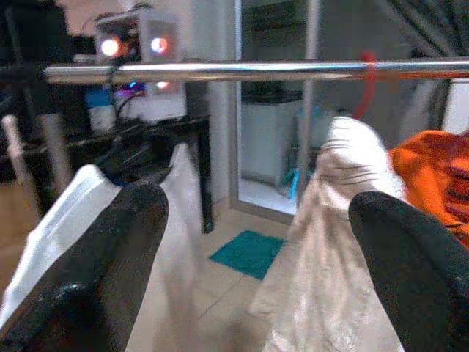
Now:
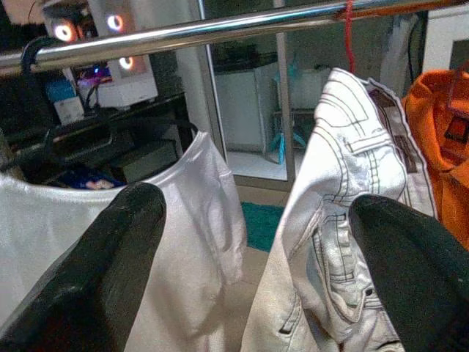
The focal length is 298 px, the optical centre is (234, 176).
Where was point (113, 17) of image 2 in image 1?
[157, 40]
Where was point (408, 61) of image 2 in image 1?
[429, 119]
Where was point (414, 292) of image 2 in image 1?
on the gripper
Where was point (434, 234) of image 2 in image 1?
on the gripper
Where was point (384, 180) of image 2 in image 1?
hidden
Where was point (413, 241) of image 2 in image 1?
on the gripper
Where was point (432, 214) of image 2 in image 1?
hidden
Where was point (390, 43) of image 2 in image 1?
[414, 99]
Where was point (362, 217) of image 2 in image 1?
on the gripper
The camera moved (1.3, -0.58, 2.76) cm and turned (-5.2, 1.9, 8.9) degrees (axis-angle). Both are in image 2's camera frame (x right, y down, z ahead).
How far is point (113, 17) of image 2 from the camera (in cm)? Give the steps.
Same point in image 1: (157, 40)
Lens distortion: small
With the camera's turn undone = (157, 40) rotated by (5.2, -1.9, -8.9) degrees = (119, 20)
Shift in x = 119 − 113 = 6 px, too small to triangulate
Depth by eye ≈ 101.1 cm
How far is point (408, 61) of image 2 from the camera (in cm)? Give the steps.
Same point in image 1: (429, 119)
Lens distortion: small
With the camera's turn undone = (429, 119) rotated by (5.2, -1.9, -8.9) degrees = (407, 63)
Shift in y = 63 − 61 = 2 px, too small to triangulate
Depth by eye ≈ 87.4 cm
